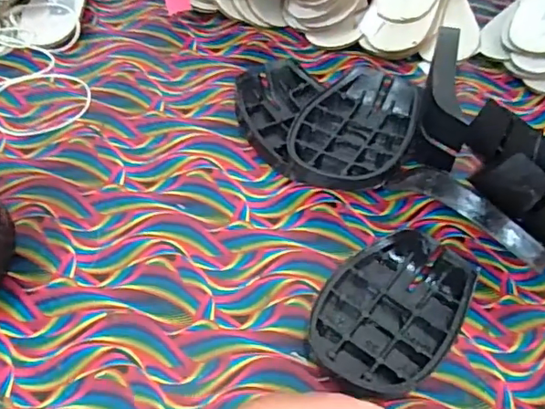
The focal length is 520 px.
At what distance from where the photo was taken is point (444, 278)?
36.0cm

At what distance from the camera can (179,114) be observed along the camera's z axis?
0.45 meters

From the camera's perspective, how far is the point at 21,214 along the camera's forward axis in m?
0.38

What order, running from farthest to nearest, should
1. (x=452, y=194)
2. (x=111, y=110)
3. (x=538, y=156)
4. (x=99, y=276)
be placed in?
1. (x=111, y=110)
2. (x=452, y=194)
3. (x=99, y=276)
4. (x=538, y=156)

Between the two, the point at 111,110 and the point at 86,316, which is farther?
the point at 111,110

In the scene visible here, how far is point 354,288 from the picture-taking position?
365 millimetres

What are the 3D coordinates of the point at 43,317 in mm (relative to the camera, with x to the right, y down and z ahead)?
(-149, 73, 339)

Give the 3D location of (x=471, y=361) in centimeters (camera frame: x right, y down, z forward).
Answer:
(13.1, 10.3, 34.4)

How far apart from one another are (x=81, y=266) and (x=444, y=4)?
0.43 meters

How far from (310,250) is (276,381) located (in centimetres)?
9.6

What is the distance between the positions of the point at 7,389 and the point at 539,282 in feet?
1.20

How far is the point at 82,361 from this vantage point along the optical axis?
32.6 cm

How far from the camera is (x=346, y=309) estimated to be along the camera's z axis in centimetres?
35.5

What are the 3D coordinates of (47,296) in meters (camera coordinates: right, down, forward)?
(-0.150, 0.061, 0.348)

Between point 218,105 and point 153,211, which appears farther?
point 218,105

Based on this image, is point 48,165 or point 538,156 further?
point 48,165

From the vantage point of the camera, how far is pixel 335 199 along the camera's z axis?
1.340 ft

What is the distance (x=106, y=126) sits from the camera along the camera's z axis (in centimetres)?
43.5

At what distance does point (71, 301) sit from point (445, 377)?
24.9 cm

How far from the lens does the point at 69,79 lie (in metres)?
0.46

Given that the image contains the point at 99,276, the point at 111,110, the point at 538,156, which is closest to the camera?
the point at 538,156

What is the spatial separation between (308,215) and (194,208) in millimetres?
86

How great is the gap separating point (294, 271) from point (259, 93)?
0.16 meters
